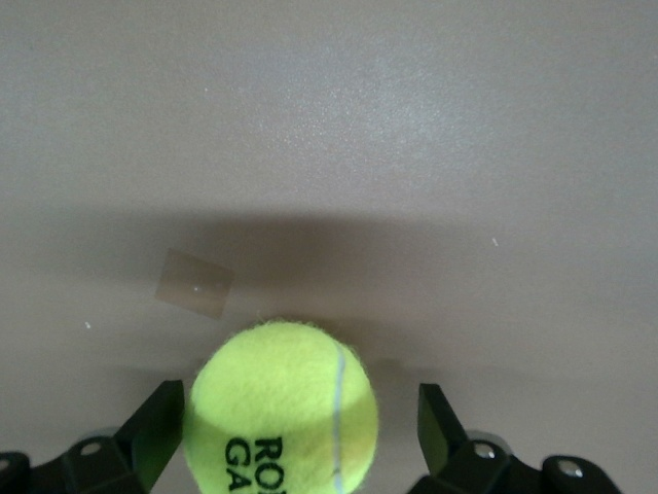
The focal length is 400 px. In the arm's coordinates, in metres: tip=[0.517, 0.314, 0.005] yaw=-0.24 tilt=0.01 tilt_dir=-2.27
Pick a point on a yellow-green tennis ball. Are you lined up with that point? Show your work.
Yellow-green tennis ball: at (280, 421)
Where the gripper would land: (305, 393)
Error right in the picture ~ -0.004 m
Error up in the picture ~ 0.016 m (as if seen from straight overhead; perspective puts the point's pixel below the landing spot)
Picture right, in the arm's axes = (cos(yaw), sin(yaw)) = (cos(-0.24), sin(-0.24)) = (0.971, -0.238)
Picture up, in the arm's axes = (-sin(yaw), cos(yaw)) = (0.238, 0.971)
Move = error right * picture right + error up * picture up = -0.004 * (0.971, -0.238) + 0.016 * (0.238, 0.971) = (0.000, 0.016) m
Target = tip + move = (0.517, 0.314) + (0.000, 0.016) = (0.517, 0.330) m
Length of the move = sqrt(0.000**2 + 0.016**2) = 0.016 m
Lined up (within 0.02 m)? 0.016 < 0.02, so yes
